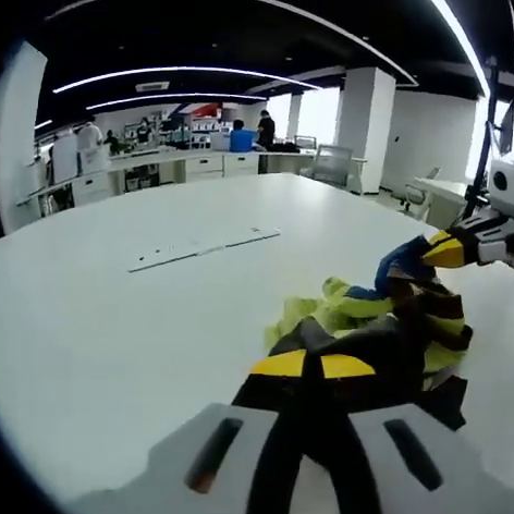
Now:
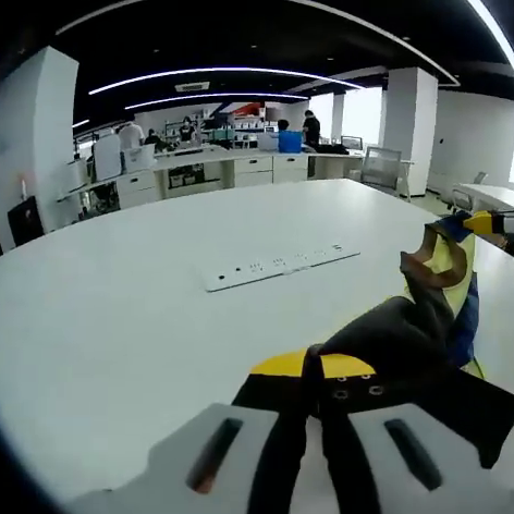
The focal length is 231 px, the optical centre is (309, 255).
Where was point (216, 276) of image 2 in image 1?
[138, 257]
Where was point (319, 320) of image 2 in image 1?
[221, 292]
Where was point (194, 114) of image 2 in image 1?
[152, 115]
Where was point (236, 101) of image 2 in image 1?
[195, 102]
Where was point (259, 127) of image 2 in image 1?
[215, 128]
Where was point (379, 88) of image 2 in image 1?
[337, 89]
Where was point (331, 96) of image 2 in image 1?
[289, 96]
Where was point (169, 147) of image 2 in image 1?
[126, 149]
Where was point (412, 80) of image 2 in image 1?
[369, 80]
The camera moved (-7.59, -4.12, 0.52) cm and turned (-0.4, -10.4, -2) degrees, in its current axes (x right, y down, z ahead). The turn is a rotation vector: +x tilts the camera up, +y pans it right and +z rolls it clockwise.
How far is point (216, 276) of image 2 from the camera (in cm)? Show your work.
In image 1: (138, 257)
Lens distortion: too large to triangulate
Depth by eye ≈ 35.4 cm
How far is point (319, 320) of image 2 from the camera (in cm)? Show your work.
In image 1: (221, 292)
Lens distortion: too large to triangulate
Depth by eye ≈ 28.8 cm
